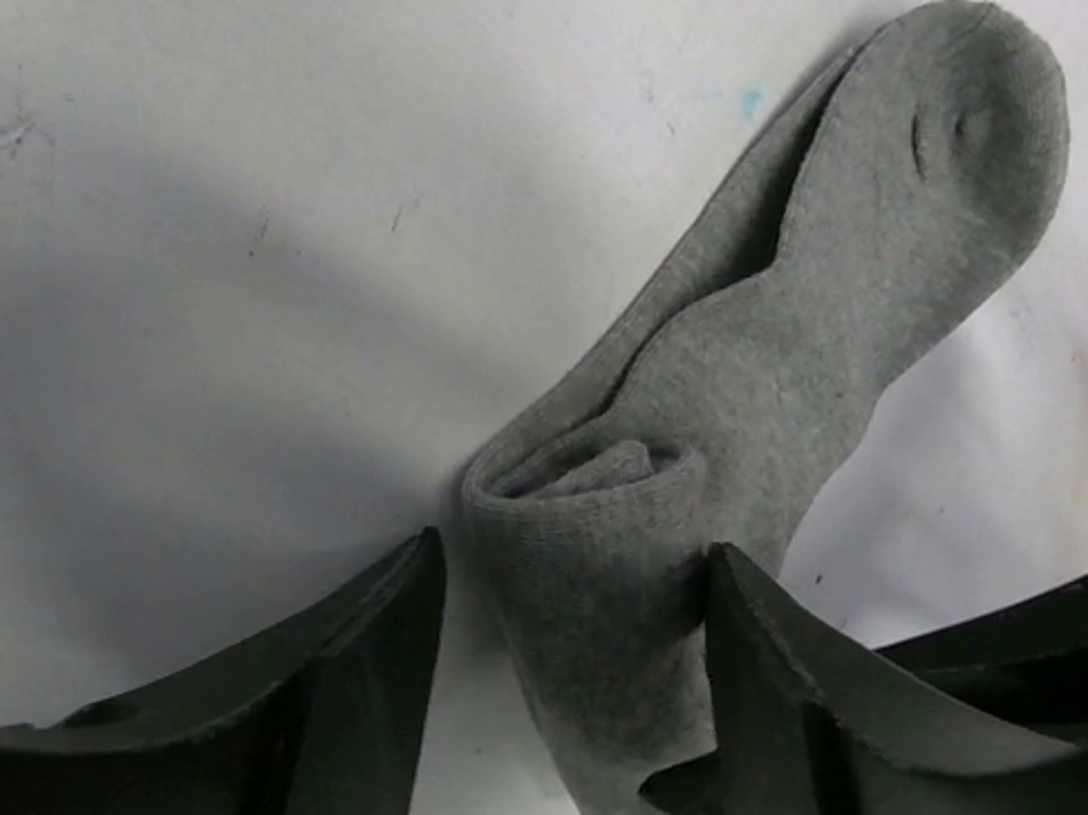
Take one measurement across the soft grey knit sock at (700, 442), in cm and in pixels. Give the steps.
Real span ~ 17.1 cm
Opposite edges: (536, 720), (962, 2)
Span in the image = sqrt((962 - 536)**2 + (720 - 2)**2) = 835 px
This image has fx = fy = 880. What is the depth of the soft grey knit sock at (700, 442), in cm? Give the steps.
Depth = focal length * real span / span in the image = 880 * 17.1 / 835 = 18.0 cm
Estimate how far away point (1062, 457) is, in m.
0.34
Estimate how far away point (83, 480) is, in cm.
11.3
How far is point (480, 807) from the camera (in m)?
0.18
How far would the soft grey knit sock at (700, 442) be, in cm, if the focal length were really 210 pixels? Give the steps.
Depth = focal length * real span / span in the image = 210 * 17.1 / 835 = 4.3 cm
